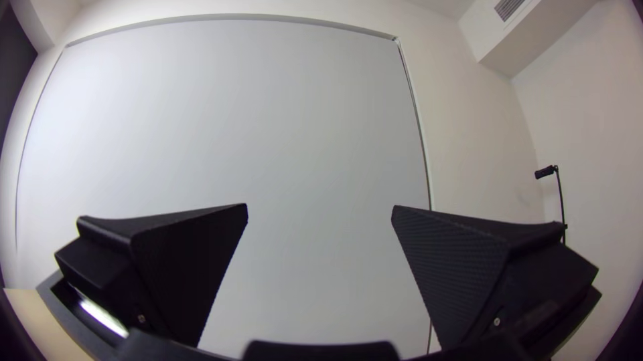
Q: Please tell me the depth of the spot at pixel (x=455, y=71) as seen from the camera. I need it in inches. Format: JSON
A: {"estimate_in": 34}
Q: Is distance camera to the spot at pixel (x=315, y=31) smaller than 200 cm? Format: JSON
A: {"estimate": true}
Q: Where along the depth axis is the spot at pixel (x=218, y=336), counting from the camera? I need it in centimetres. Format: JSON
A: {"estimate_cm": 42}
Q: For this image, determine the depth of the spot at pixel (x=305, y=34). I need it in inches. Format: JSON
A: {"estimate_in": 30}
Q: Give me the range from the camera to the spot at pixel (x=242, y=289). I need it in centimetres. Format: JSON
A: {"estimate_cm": 48}
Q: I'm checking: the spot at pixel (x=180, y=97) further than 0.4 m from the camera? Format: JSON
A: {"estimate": true}
